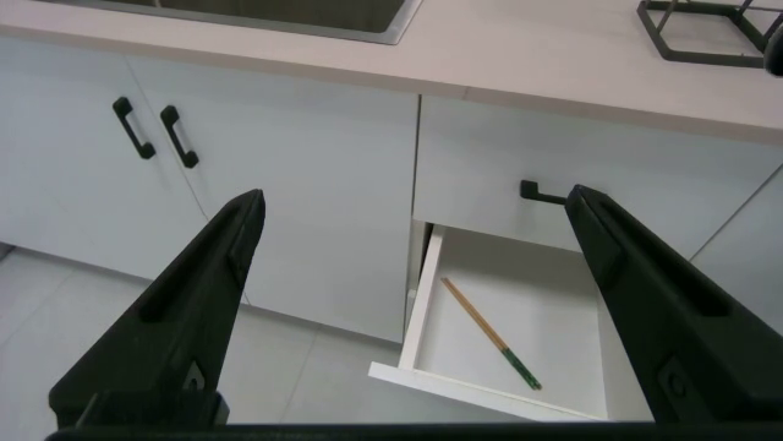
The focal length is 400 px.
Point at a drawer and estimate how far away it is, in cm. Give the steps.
Pixel: (680, 178)
Edges: (417, 161), (738, 207)
Apparent span = √((738 - 417)² + (207 - 161)²) = 324 px
True span ≈ 36.8 cm
Depth = focal length · true span / apparent span = 400 · 36.8 / 324 = 45.4 cm
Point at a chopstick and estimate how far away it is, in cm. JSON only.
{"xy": [460, 298], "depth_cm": 71.2}
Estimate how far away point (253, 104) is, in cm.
50.9
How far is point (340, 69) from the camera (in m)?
0.43
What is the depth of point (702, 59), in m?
0.43
